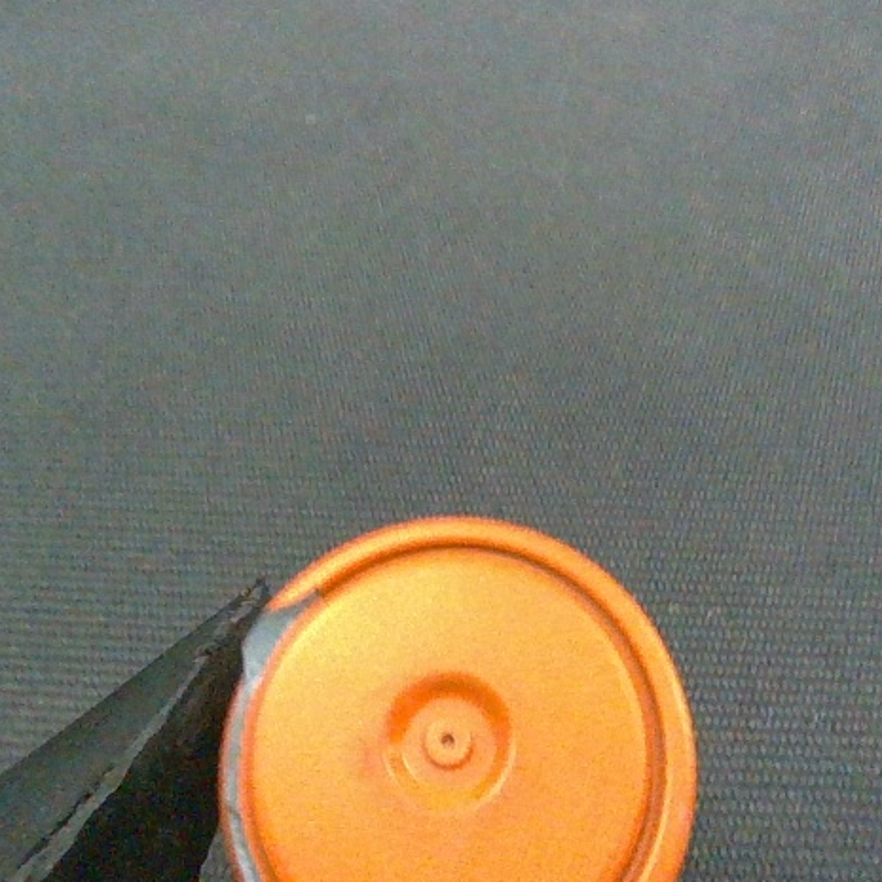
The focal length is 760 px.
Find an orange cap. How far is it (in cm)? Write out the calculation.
Pixel: (463, 710)
Endpoints: (236, 699), (685, 699)
Size in pixels = 685 - 236 = 449 px
True size: about 4.5 cm
Distance = focal length * true size / size in pixels = 760 * 4.5 / 449 = 7.6 cm
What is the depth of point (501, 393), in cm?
19.2
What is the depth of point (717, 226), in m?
0.229
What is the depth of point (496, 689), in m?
0.075
